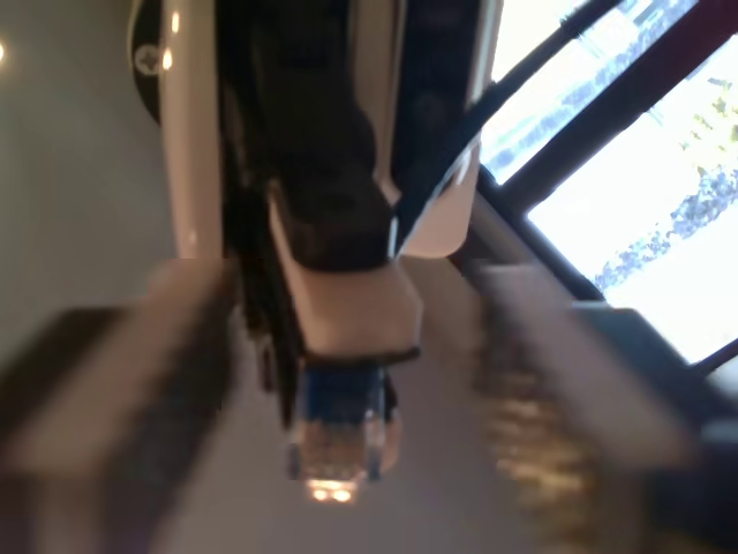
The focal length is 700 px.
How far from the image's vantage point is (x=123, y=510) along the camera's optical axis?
0.075m

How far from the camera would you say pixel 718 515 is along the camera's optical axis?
0.221 feet

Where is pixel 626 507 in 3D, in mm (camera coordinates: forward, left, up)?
(69, -25, -22)

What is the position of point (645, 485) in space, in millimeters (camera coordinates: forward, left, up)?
(70, -28, -20)

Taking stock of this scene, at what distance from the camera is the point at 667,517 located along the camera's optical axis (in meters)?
0.067

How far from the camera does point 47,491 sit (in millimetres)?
70

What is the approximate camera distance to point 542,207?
2.351 meters

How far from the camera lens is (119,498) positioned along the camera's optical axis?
0.074m

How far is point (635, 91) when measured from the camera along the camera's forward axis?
2.394 metres

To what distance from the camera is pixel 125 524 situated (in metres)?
0.075

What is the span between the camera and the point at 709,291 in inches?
90.26

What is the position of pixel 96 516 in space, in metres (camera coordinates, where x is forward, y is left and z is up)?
(0.070, 0.027, -0.023)
